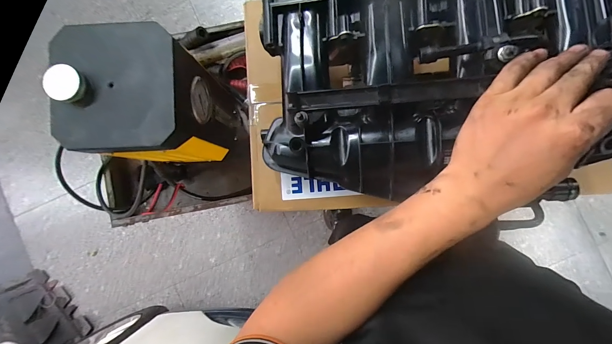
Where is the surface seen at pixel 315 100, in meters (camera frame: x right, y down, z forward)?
(0.009, -0.070, 0.282)

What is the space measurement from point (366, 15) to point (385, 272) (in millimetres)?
257

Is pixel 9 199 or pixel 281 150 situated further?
pixel 9 199

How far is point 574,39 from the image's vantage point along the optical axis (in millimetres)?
265

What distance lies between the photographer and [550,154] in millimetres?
207

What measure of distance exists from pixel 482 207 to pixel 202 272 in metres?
1.272

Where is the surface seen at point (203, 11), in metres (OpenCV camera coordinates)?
(-0.427, -0.669, 1.207)

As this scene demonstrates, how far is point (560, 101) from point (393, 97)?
12.1 centimetres

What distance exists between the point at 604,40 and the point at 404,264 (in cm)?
26.8

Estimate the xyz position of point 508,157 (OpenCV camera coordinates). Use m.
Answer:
(0.157, -0.011, 0.224)

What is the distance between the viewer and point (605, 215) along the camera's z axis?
4.164 feet

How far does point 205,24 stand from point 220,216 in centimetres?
81.5

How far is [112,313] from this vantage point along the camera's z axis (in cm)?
118.9

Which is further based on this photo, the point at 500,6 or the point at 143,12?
the point at 143,12

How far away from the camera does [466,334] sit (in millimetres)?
220

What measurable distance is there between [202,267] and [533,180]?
130.6cm

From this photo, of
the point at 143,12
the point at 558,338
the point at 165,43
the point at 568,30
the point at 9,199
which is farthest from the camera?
the point at 143,12

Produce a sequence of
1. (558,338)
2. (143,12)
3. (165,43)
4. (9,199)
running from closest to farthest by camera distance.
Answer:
(558,338) < (165,43) < (9,199) < (143,12)

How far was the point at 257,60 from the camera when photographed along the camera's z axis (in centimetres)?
39.6

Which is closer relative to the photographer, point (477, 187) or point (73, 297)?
point (477, 187)

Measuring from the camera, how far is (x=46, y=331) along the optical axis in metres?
1.134

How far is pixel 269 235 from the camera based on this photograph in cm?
130.5

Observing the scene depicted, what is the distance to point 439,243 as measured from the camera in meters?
0.255
